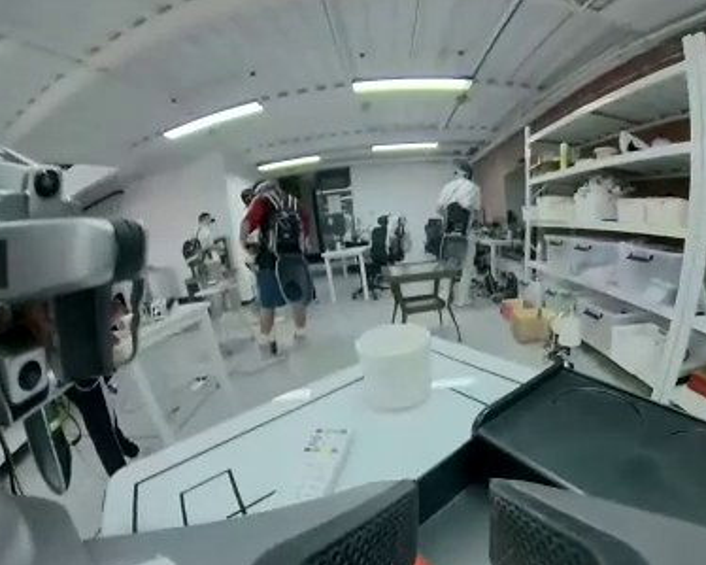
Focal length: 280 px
What's the camera's distance to pixel (340,445)? 28.7 cm
From where this photo was taken, how far away is pixel (512,208)? 370.5 cm
How far back from the lens is pixel (327,189)? 572.7 cm
What's the camera's distance to pixel (625,356)? 111.3 cm
